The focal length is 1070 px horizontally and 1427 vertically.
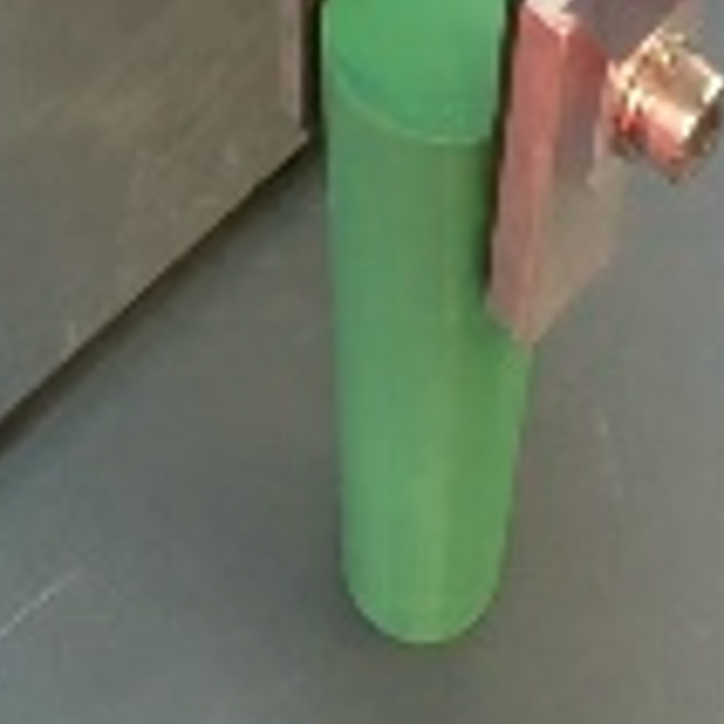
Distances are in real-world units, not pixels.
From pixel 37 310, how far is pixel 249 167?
56 mm

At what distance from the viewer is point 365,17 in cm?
14.1

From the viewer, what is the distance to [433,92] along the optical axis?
137 mm

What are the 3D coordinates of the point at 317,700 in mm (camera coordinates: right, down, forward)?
(-8, 48, 200)

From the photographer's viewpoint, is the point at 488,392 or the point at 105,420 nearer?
the point at 488,392

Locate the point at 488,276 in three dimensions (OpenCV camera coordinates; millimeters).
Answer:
(16, -8, 139)

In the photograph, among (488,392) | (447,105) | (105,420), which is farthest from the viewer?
(105,420)

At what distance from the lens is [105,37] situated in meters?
0.234

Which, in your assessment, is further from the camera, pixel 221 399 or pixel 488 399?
pixel 221 399

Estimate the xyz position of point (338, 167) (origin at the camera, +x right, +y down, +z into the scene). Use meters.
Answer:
(-0.003, -0.020, 0.146)

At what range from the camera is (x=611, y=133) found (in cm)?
11.9

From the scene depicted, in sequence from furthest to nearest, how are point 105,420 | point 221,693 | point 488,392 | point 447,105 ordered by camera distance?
point 105,420
point 221,693
point 488,392
point 447,105

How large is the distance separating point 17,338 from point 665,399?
138 mm

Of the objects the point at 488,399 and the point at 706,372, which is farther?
the point at 706,372

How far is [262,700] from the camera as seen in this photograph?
201 mm

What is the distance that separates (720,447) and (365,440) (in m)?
0.093

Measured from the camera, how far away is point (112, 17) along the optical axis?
23.4cm

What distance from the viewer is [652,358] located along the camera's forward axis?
0.774 feet

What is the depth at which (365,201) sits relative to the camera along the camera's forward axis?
0.142 metres

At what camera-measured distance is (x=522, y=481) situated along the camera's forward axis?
0.223 meters

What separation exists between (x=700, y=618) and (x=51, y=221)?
0.478 ft

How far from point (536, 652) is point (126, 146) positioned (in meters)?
0.119
